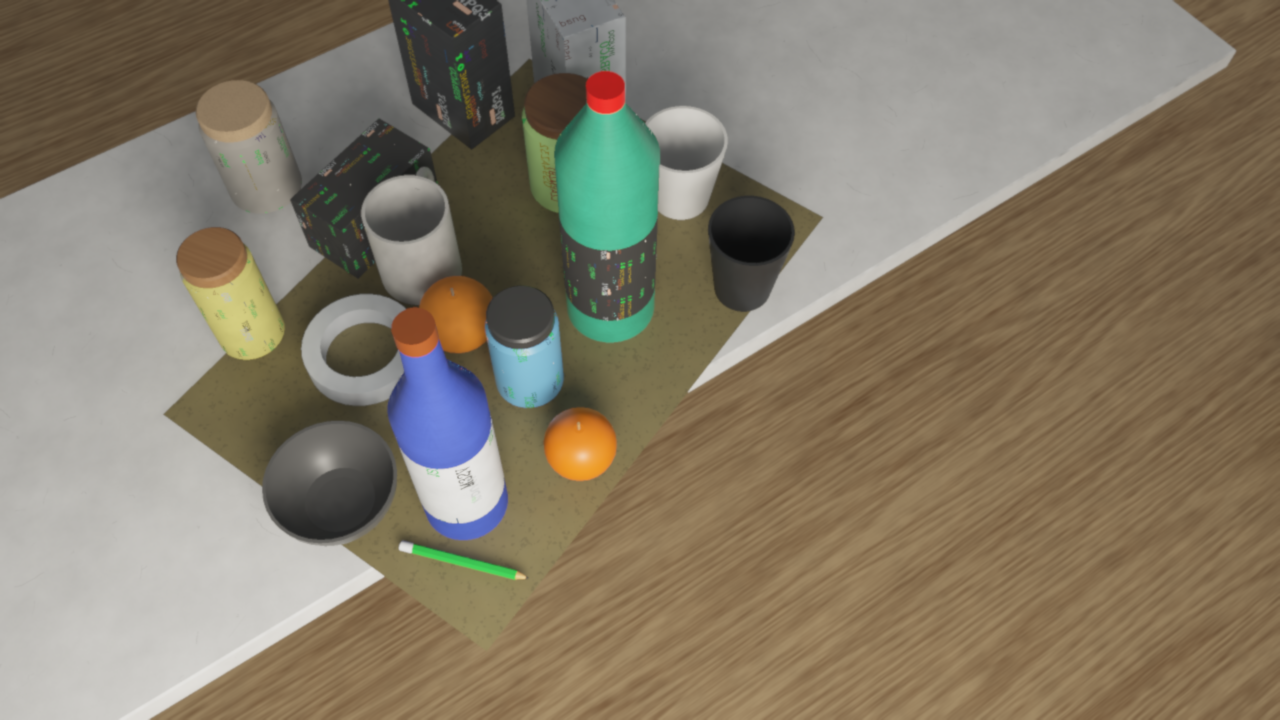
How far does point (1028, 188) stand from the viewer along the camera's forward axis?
2436 mm

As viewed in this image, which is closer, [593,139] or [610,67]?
[593,139]

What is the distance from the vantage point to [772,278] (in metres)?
1.105

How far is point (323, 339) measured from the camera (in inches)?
43.81

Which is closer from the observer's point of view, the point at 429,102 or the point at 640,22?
the point at 429,102

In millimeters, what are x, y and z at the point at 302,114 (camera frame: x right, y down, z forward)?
(-374, -272, 1280)

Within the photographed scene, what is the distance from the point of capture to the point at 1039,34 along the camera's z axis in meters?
1.354

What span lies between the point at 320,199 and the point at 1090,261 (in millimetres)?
1731

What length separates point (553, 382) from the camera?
3.525 ft

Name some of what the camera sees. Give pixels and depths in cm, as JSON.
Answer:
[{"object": "bottle", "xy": [608, 213], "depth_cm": 95.7}, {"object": "cup", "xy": [687, 151], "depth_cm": 121.2}]

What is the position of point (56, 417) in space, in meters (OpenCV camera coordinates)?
(-0.550, 0.054, 1.089)

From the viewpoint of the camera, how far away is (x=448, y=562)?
1016 millimetres

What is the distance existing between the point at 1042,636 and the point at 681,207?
1175 millimetres

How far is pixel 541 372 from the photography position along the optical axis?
1.043 m

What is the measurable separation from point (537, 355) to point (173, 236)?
450mm

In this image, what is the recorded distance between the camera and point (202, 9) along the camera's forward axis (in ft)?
8.780

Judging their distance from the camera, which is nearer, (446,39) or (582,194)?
(582,194)

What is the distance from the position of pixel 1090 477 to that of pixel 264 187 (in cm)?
156.8
